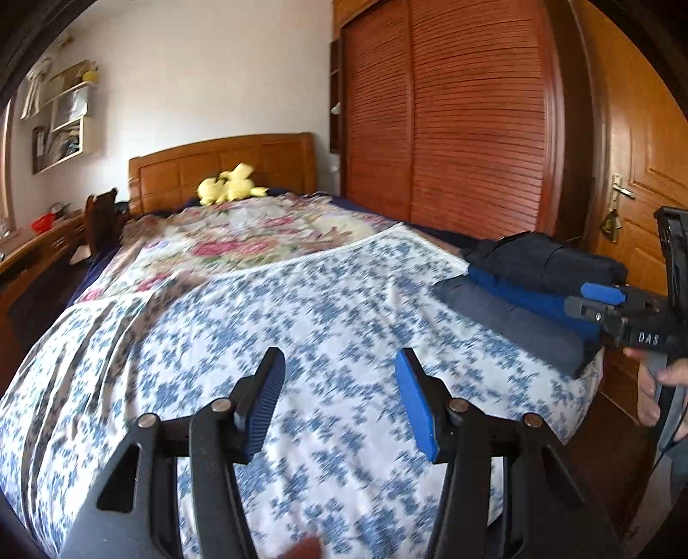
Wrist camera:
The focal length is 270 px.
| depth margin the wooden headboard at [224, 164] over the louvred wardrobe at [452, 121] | 789 mm |
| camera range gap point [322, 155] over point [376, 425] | 1694 mm |
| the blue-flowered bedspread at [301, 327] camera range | 530 mm |
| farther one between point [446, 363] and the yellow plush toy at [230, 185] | The yellow plush toy at [230, 185] |
